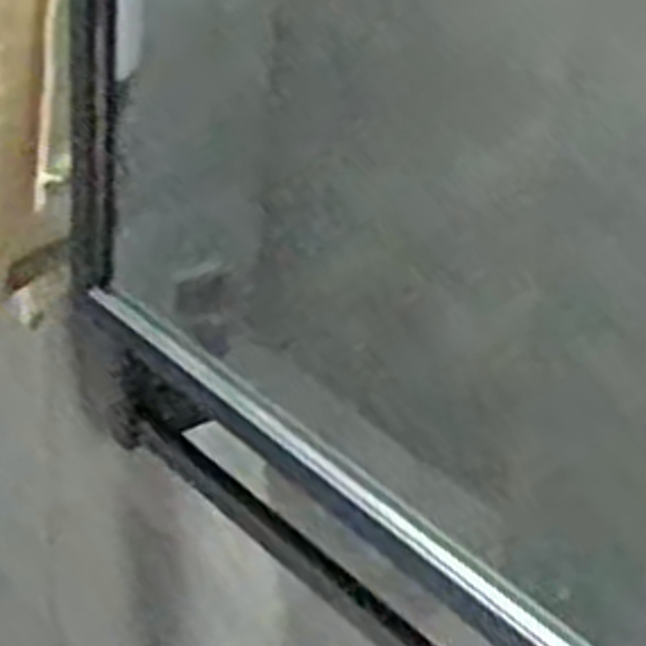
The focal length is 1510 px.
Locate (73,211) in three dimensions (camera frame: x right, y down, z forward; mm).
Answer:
(-131, -59, 812)

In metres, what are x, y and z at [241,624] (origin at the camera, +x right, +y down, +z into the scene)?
(-0.079, 0.298, 1.536)

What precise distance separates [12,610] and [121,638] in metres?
0.11

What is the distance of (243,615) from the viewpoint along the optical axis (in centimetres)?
153.3

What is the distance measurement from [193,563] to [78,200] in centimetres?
75.8

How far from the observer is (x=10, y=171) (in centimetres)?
78.7

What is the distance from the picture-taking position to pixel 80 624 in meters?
1.52

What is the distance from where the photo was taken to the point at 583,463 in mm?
2321

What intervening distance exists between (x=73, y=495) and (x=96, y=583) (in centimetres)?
9.9

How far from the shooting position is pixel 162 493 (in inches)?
58.03

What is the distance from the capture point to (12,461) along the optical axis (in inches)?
55.42

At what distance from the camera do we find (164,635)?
152.4 cm

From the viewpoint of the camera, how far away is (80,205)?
81.0cm

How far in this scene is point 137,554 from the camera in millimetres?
1511

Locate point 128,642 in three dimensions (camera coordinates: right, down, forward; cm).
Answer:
(-18.8, 31.1, 152.6)
